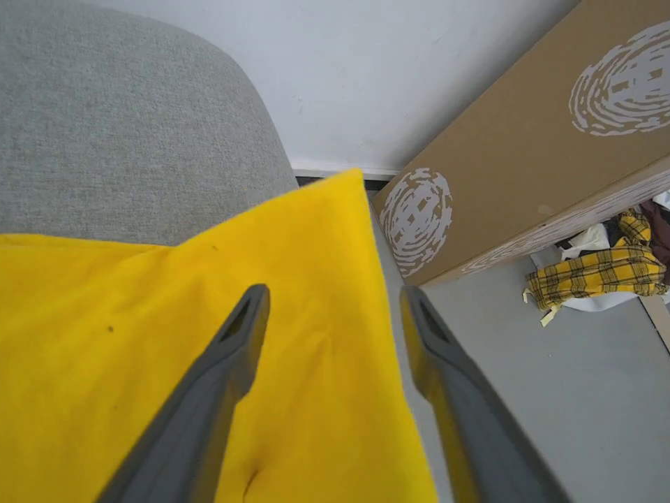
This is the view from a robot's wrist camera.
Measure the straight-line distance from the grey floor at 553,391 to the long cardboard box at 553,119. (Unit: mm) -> 667 mm
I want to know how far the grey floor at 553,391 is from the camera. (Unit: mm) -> 824 mm
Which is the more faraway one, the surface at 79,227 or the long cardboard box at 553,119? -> the long cardboard box at 553,119
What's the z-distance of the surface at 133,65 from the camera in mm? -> 243 mm
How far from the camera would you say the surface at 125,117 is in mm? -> 214 mm
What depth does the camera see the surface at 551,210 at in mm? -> 501 mm
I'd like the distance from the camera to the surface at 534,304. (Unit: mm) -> 935 mm
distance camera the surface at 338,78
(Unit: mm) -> 506 mm
